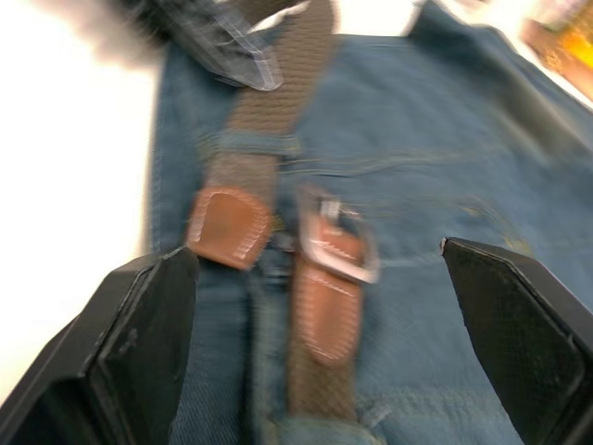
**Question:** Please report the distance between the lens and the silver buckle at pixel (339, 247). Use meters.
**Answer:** 0.158

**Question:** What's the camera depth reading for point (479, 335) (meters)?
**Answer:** 0.084

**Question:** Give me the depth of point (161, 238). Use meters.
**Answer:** 0.152

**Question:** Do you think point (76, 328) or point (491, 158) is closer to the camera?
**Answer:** point (76, 328)

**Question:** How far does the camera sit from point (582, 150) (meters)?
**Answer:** 0.295

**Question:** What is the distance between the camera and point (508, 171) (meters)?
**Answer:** 0.262

